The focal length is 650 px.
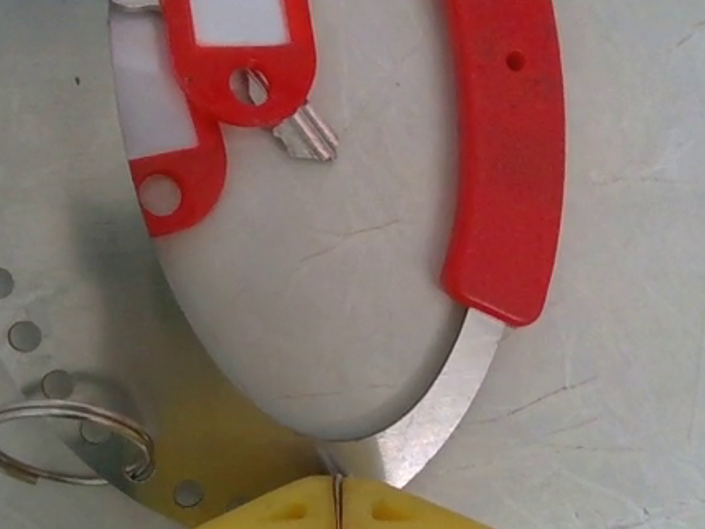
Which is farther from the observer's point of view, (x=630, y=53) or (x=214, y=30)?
(x=630, y=53)

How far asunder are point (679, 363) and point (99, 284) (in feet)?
0.314

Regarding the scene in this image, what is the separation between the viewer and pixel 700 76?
115mm

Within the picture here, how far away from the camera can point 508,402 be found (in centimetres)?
10.6

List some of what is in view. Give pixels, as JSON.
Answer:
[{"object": "keyring", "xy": [499, 104]}]

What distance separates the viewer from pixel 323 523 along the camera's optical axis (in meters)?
0.076

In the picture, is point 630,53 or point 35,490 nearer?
point 35,490

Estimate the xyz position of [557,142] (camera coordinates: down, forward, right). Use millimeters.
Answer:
(-19, 103, 32)

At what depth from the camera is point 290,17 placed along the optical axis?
97 mm

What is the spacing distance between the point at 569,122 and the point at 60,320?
0.085m

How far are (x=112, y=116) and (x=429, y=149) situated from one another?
4.8cm

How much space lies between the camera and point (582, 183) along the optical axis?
0.110m

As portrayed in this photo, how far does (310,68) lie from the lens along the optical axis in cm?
9.7

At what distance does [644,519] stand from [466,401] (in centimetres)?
3.9

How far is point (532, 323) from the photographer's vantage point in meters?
0.107

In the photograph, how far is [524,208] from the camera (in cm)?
10.2

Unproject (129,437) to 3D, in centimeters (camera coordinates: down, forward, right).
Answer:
(2.4, 8.7, -3.0)

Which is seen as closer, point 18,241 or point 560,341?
point 18,241
